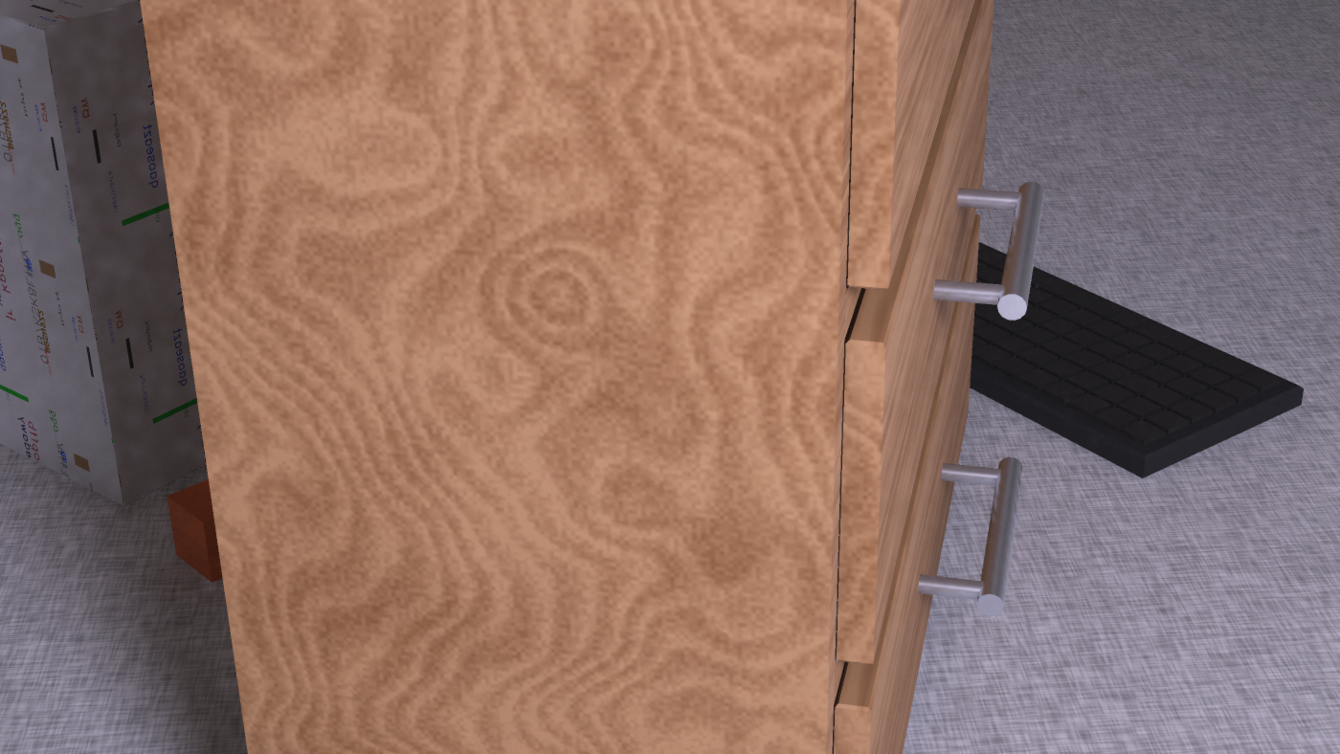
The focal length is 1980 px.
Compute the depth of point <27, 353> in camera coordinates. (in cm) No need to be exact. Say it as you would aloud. One hundred three centimetres.
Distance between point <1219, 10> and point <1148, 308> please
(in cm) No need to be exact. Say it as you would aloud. Sixty-three centimetres.
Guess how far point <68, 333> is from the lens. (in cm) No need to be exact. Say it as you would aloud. One hundred centimetres.
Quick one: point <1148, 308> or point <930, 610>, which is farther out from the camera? Point <1148, 308>.
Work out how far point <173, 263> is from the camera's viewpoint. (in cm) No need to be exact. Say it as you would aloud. One hundred one centimetres.
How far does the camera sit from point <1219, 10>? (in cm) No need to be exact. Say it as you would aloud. One hundred seventy-five centimetres.
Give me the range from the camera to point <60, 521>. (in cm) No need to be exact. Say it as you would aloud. One hundred two centimetres.
